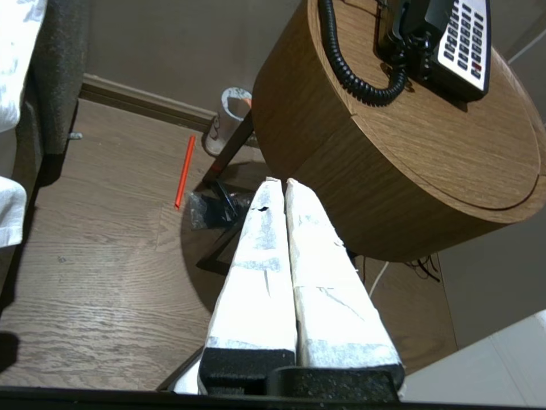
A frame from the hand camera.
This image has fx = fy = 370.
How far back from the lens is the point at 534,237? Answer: I'd say 1.002 metres.
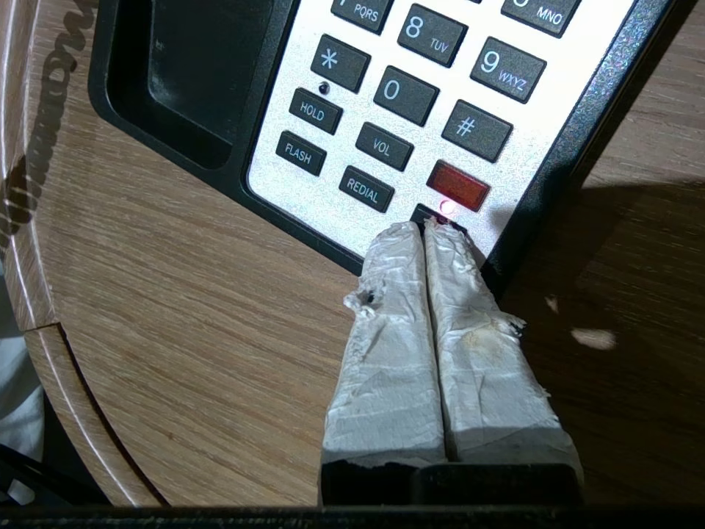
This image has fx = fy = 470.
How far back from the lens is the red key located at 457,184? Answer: I'd say 0.117 metres.
